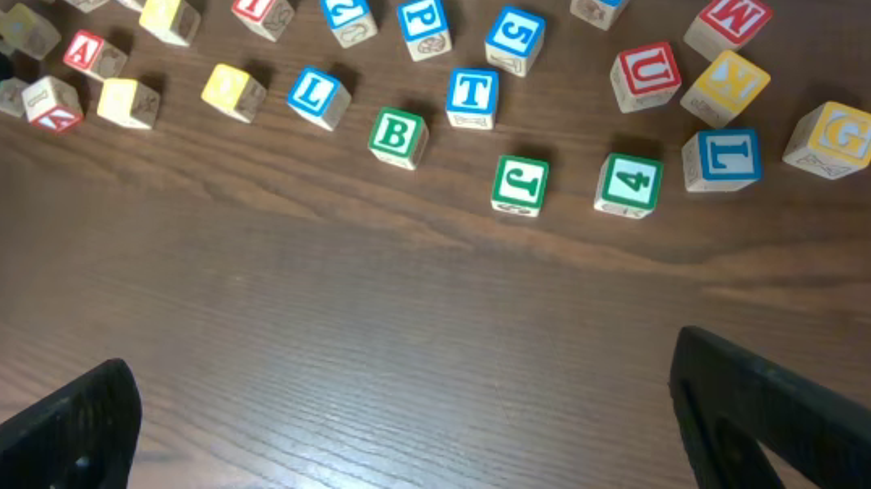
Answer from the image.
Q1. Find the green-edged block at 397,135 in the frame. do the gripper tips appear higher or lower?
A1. Lower.

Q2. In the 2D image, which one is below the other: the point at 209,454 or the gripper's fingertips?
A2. The point at 209,454.

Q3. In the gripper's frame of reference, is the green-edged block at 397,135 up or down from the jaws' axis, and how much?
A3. Down by 3.6 cm.

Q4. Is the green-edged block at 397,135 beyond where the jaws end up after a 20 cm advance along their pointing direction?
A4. Yes.

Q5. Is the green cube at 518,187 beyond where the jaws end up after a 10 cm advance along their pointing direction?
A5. Yes.

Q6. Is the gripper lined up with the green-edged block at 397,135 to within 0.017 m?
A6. No.

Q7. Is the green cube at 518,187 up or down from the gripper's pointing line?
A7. Down.

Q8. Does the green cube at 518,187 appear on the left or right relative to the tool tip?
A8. Right.

